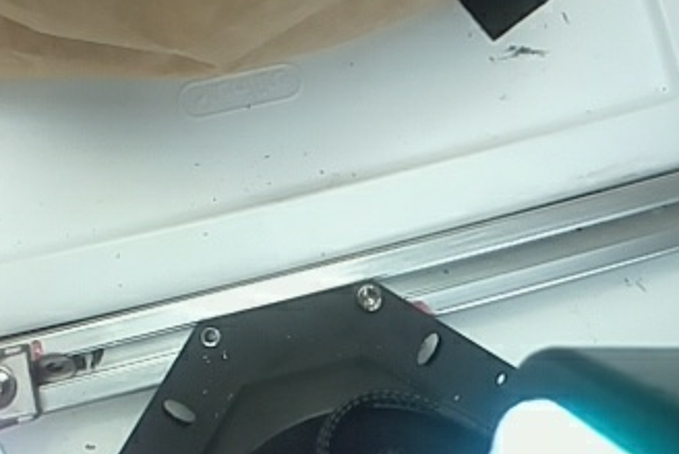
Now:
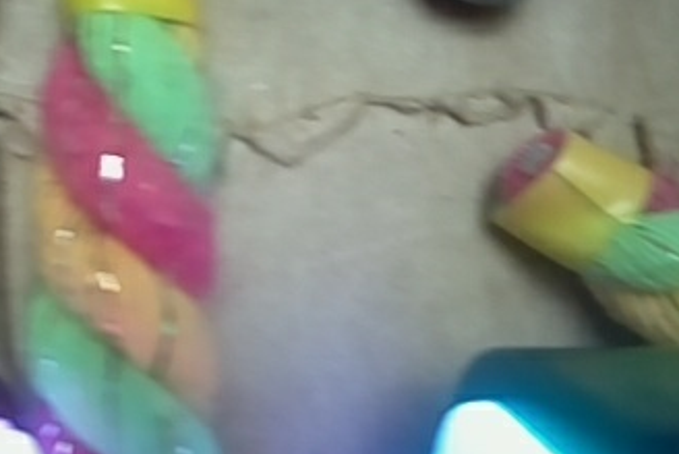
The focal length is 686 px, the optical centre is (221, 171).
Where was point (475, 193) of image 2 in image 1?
out of view
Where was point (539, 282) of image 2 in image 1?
out of view
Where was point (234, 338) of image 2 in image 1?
out of view
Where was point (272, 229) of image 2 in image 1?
out of view
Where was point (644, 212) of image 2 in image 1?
out of view
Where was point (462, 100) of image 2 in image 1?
out of view
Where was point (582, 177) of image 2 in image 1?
out of view
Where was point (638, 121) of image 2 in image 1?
out of view
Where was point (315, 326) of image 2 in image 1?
out of view
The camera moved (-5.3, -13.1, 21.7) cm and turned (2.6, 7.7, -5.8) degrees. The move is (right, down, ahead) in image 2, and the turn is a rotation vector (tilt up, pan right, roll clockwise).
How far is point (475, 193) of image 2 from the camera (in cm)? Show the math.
In image 1: out of view, so can't triangulate
Depth by eye ≈ 7.8 cm
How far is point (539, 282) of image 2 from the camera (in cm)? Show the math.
In image 1: out of view, so can't triangulate
Depth by eye ≈ 7.7 cm
